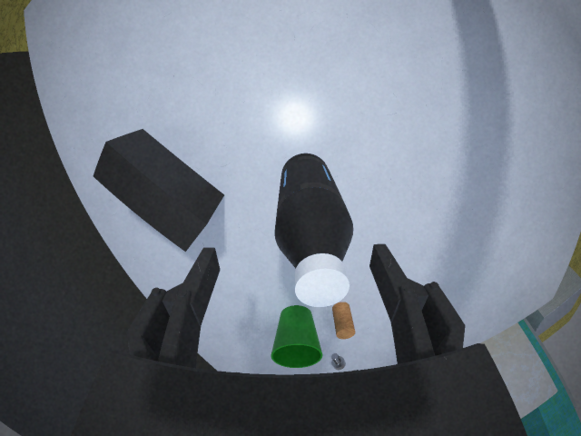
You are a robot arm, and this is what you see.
<question>What's the planar correction from the current tool axis to the cup? Answer in millimetres.</question>
<answer>Right by 6 millimetres / down by 224 millimetres.</answer>
<question>What's the planar correction from the current tool axis to point (119,97)? Answer in millimetres.</question>
<answer>Left by 227 millimetres / up by 116 millimetres.</answer>
<question>What's the planar correction from the current tool axis to the cylinder? Answer in millimetres.</question>
<answer>Right by 83 millimetres / down by 227 millimetres.</answer>
<question>What's the planar correction from the current tool axis to the bolt? Answer in millimetres.</question>
<answer>Right by 102 millimetres / down by 409 millimetres.</answer>
<question>What's the planar correction from the current tool axis to the block? Answer in millimetres.</question>
<answer>Left by 136 millimetres / up by 14 millimetres.</answer>
<question>What's the planar correction from the current tool axis to the bottle? Answer in millimetres.</question>
<answer>Right by 12 millimetres / up by 13 millimetres.</answer>
<question>Can you tell me how I should move the hand, sideways, vertically and forward or back, to get to point (333,0)? Answer in millimetres.</question>
<answer>Right by 45 millimetres / up by 212 millimetres / forward by 168 millimetres.</answer>
<question>Given the gripper's current pointing direction, how far ahead of the fingertips is the bottle? Answer in millimetres.</question>
<answer>12 millimetres.</answer>
